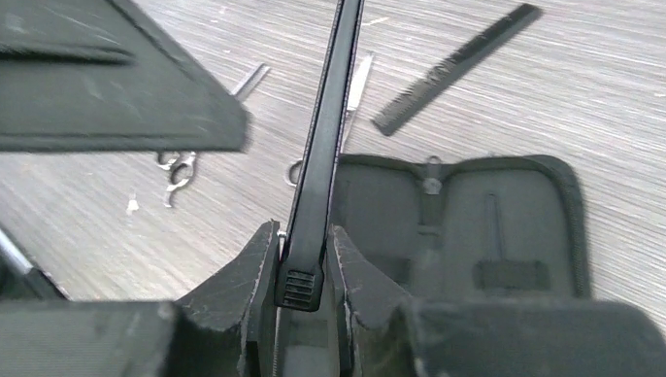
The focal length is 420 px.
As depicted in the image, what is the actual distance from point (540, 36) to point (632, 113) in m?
0.10

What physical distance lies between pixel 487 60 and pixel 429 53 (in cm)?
4.9

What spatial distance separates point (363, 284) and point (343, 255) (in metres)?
0.02

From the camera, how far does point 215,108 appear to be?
113 millimetres

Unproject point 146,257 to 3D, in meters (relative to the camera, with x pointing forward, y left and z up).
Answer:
(0.366, 0.167, -0.061)

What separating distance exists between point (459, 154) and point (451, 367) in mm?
307

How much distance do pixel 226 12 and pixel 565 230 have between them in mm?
406

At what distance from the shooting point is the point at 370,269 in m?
0.10

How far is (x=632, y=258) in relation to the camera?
0.881 ft

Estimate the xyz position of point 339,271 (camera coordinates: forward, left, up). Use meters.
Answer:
(0.100, -0.001, -0.020)

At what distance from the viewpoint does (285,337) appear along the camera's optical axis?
27.0 cm

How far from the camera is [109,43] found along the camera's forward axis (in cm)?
10.2

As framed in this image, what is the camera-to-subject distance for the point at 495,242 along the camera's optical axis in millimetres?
283

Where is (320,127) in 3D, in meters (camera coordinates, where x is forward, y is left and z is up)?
(0.132, 0.004, 0.019)

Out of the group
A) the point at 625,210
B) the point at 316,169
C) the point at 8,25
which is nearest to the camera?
the point at 8,25

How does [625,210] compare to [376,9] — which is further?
[376,9]

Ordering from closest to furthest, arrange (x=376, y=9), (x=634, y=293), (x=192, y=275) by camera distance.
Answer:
(x=634, y=293)
(x=192, y=275)
(x=376, y=9)

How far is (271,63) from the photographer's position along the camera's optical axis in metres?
0.42

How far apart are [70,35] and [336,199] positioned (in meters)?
0.23

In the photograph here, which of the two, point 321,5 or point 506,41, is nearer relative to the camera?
point 506,41

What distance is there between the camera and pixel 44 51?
0.311 feet

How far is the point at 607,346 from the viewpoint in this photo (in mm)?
33

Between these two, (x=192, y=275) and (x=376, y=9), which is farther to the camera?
(x=376, y=9)
